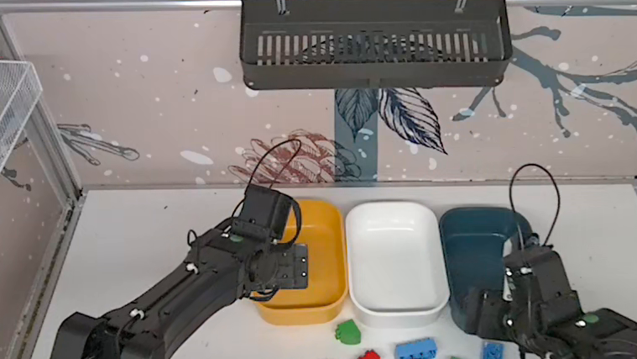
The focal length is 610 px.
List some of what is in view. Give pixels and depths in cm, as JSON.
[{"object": "blue lego near bins", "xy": [407, 352], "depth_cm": 97.1}, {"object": "black hanging wire basket", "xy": [457, 50], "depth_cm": 107.8}]
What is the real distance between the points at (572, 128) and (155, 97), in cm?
79.5
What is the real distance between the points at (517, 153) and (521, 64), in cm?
21.0
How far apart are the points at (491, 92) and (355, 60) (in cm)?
26.2
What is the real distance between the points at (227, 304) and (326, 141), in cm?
60.3
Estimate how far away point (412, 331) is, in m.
1.023
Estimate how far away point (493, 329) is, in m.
0.807
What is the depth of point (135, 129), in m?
1.179
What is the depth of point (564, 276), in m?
0.687
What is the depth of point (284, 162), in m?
1.243
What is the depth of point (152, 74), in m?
1.089
